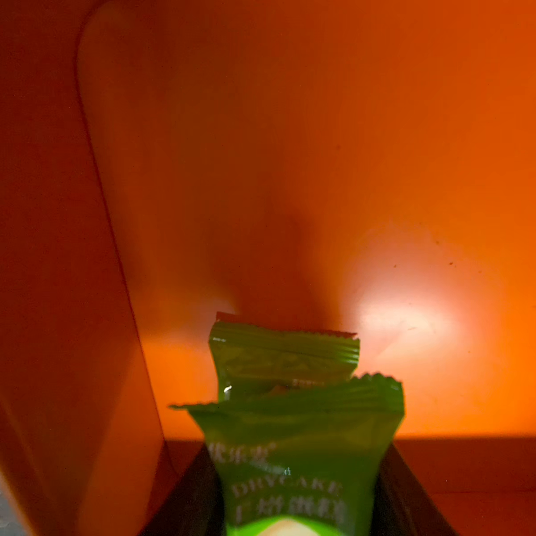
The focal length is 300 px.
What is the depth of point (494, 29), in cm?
8.0
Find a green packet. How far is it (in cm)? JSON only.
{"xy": [262, 360], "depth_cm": 10.4}
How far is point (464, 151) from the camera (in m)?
0.09
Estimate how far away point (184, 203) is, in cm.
9.7
